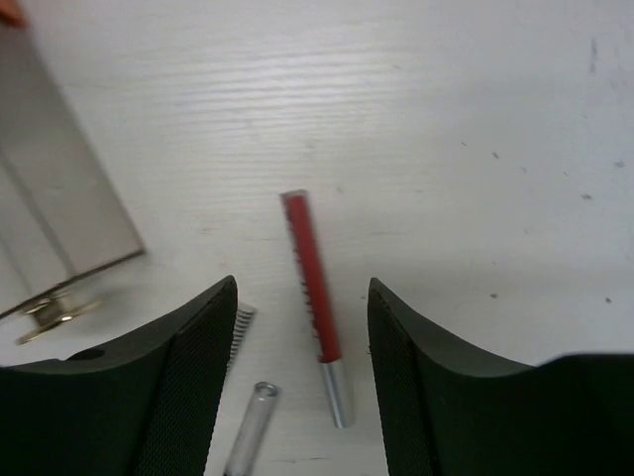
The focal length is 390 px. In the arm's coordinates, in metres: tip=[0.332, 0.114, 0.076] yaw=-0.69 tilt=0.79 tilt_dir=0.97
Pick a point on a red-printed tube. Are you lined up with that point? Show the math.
Red-printed tube: pixel (295, 200)
Where the gripper would land, going straight down: (316, 262)
Offset right in the image ≈ -0.011 m
Offset up in the image ≈ 0.034 m
Image right, in the arm's axes = (cos(yaw), sin(yaw)) = (cos(-0.69), sin(-0.69)) = (0.771, -0.637)
Image up, in the arm's axes = (-sin(yaw), cos(yaw)) = (0.637, 0.771)
Move = offset right × image right + offset up × image up = -0.011 × (0.771, -0.637) + 0.034 × (0.637, 0.771) = (0.013, 0.033) m
New position = tip + move = (0.332, 0.114) + (0.013, 0.033) = (0.345, 0.147) m
Distance to move = √(0.013² + 0.033²) = 0.035 m
Lined up (within 0.02 m)? 0.035 ≥ 0.02, so no
